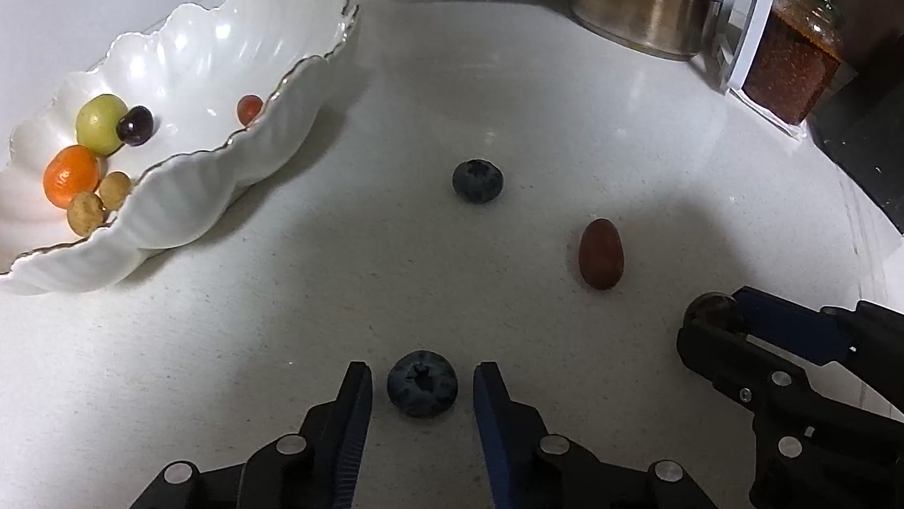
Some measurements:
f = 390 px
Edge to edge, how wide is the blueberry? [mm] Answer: 22 millimetres
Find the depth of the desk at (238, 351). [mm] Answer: 139 millimetres
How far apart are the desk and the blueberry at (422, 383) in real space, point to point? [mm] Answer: 76 millimetres
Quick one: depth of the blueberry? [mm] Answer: 116 millimetres
